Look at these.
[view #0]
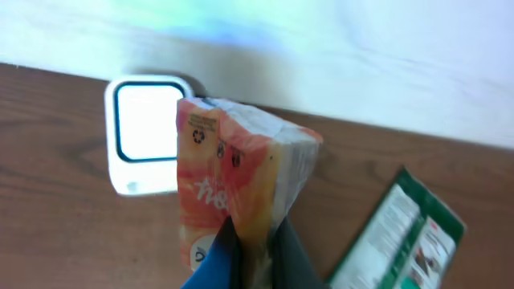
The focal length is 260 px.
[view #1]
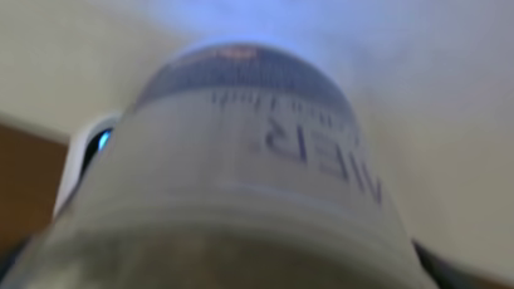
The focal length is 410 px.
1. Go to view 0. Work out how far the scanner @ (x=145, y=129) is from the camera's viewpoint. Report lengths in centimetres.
27.4 centimetres
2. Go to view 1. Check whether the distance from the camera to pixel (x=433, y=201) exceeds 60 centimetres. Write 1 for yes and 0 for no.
0
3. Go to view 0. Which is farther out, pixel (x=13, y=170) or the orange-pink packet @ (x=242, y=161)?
Pixel (x=13, y=170)
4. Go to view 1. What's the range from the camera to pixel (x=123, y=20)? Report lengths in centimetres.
21.2 centimetres
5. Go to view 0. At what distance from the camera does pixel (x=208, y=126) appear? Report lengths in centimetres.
9.4 centimetres
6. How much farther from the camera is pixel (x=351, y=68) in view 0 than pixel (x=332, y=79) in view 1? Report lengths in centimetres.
9.2 centimetres
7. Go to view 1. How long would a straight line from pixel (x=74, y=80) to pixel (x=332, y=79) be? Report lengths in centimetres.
15.5 centimetres
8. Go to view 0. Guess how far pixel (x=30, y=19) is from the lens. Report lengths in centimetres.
25.9 centimetres
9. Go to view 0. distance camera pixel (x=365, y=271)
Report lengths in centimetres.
35.1 centimetres
